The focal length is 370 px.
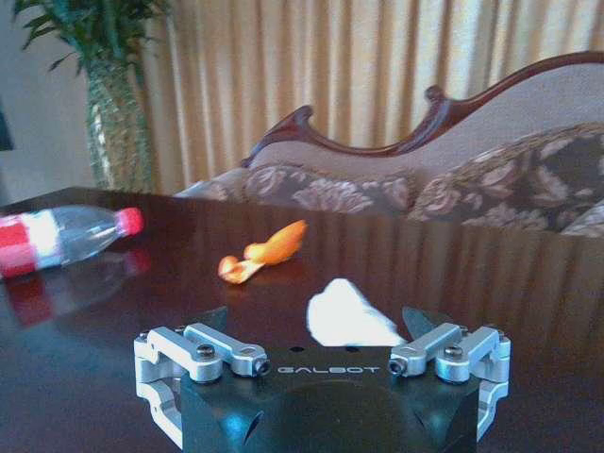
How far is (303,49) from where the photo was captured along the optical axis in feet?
6.931

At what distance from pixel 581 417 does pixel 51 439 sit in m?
0.308

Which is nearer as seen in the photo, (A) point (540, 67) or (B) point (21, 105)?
(A) point (540, 67)

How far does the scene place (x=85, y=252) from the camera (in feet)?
1.354

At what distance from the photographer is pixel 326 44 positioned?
206.9 cm

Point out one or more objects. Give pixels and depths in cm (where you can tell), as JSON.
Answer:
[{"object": "bottle", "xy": [56, 240], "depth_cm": 38.4}, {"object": "white scrap", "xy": [345, 317]}]

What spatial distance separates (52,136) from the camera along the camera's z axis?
8.026 ft

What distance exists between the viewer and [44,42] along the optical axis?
2.325 m

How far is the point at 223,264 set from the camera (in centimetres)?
36.0

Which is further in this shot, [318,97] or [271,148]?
[318,97]

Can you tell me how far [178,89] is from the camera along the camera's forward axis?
2438mm

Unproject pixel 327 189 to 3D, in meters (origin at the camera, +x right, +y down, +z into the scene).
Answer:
(0.122, -0.161, 1.526)

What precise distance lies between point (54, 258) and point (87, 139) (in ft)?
8.795

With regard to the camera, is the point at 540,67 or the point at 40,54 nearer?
the point at 540,67

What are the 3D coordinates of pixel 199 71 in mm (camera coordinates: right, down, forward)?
(-632, -1008, 2359)

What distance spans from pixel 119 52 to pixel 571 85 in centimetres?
189.0

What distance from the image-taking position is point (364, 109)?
2103 millimetres

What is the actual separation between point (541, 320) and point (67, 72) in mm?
3028
